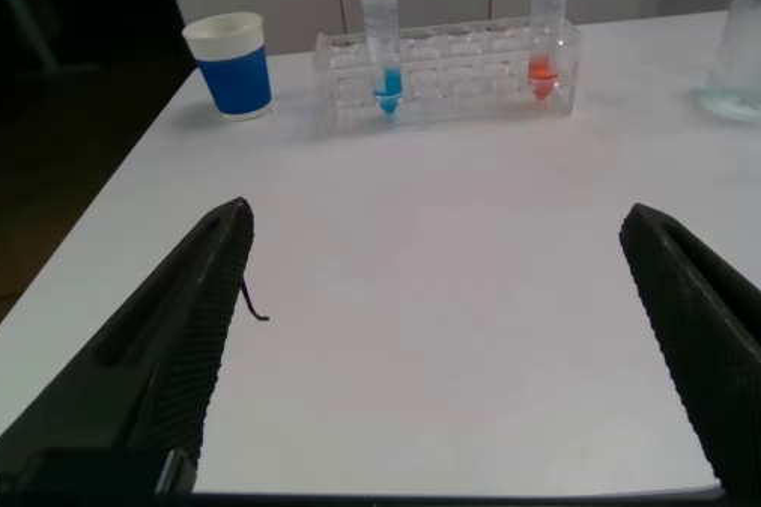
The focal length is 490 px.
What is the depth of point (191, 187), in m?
0.422
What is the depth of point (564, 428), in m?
0.231
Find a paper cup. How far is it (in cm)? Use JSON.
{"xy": [224, 38], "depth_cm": 44.8}
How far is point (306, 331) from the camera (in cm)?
29.0
